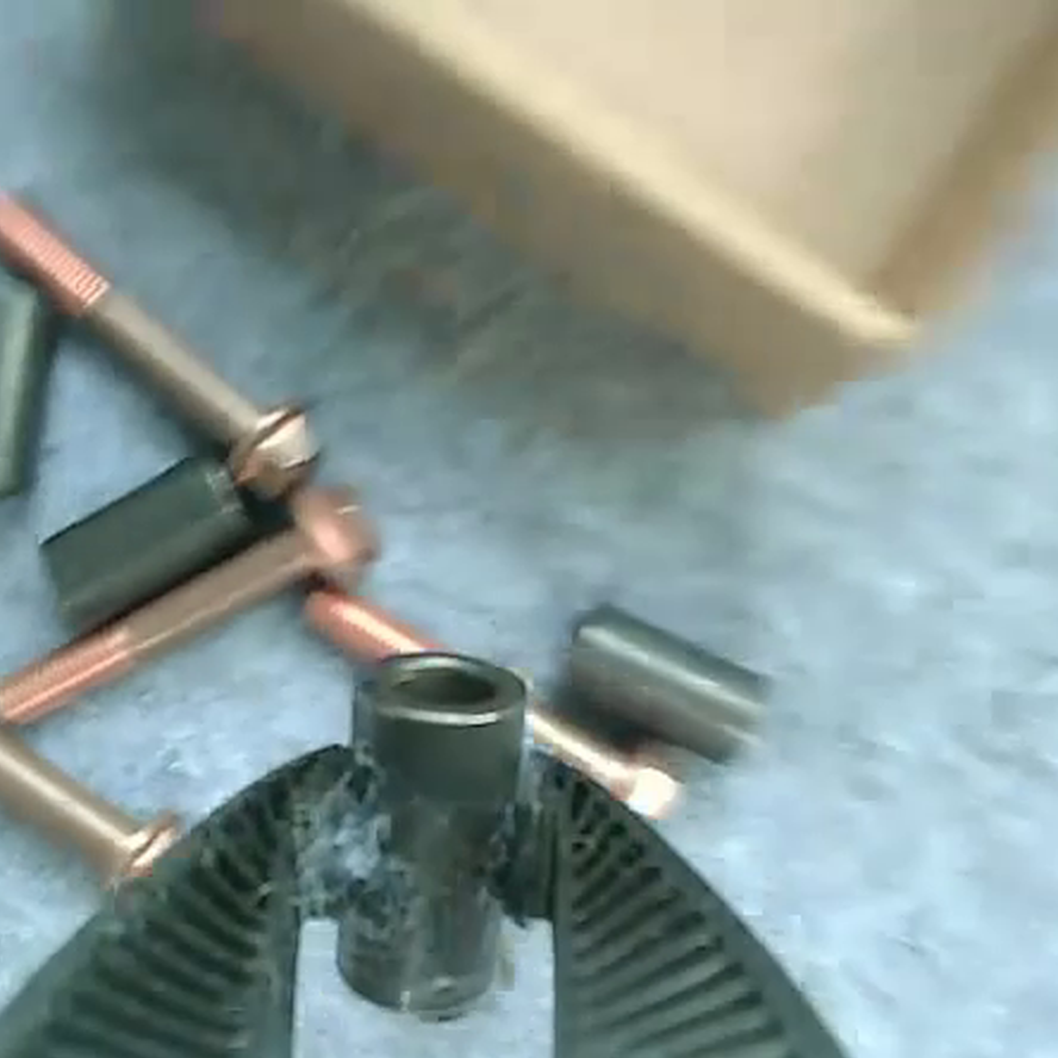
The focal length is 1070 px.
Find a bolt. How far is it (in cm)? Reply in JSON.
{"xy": [332, 542], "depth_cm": 18.3}
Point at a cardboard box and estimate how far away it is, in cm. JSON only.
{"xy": [773, 179], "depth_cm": 19.4}
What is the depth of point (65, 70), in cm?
19.6
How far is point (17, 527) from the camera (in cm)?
19.8
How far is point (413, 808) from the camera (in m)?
0.109
